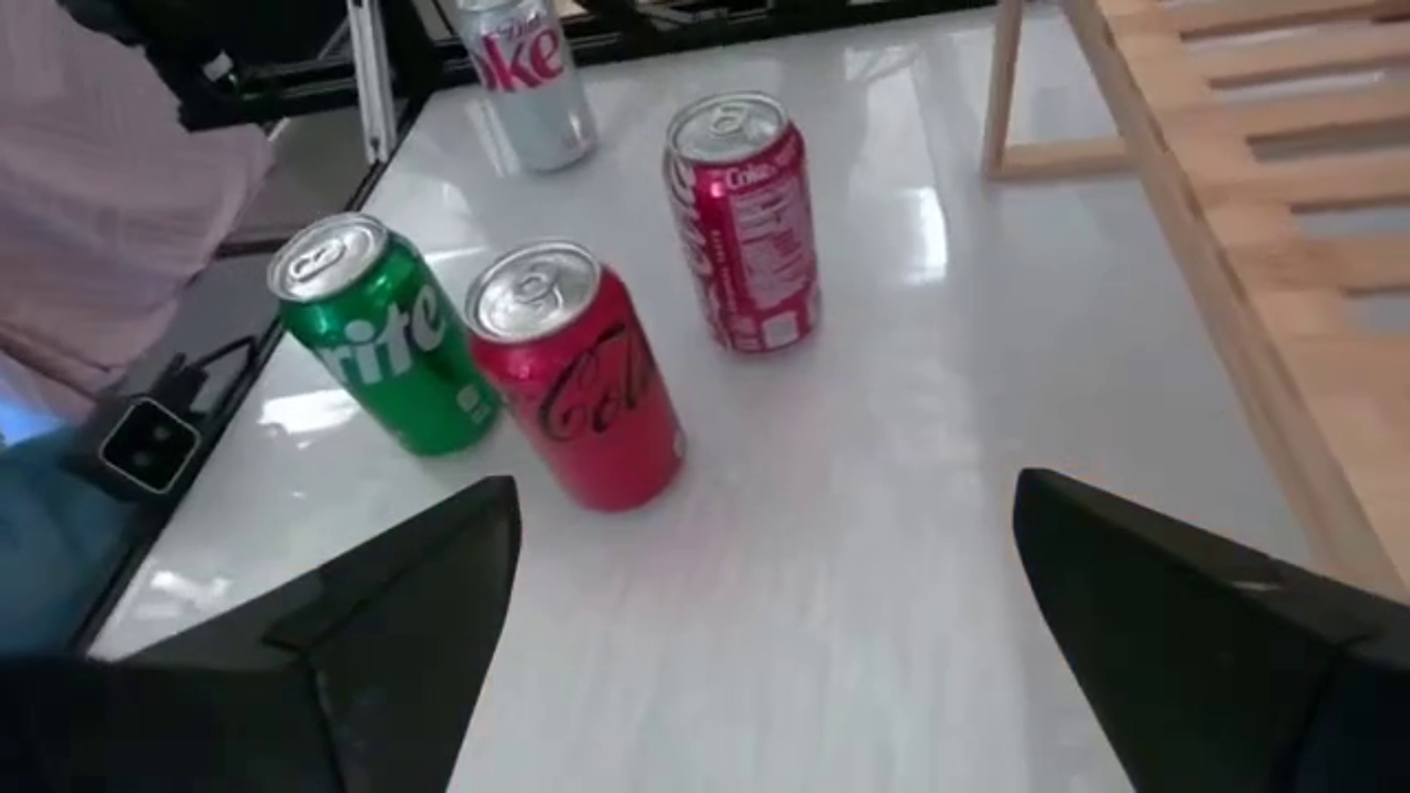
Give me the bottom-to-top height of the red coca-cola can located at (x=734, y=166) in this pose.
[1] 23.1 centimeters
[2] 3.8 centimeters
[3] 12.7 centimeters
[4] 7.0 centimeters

3

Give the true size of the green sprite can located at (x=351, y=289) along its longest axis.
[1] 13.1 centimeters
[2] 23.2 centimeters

1

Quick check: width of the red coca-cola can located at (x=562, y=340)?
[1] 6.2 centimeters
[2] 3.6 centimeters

1

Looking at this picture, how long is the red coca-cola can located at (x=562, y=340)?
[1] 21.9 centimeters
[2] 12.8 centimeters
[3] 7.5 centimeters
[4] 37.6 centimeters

2

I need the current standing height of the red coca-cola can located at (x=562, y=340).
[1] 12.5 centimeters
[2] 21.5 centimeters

1

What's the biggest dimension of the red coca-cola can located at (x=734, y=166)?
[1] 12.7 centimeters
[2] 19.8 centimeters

1

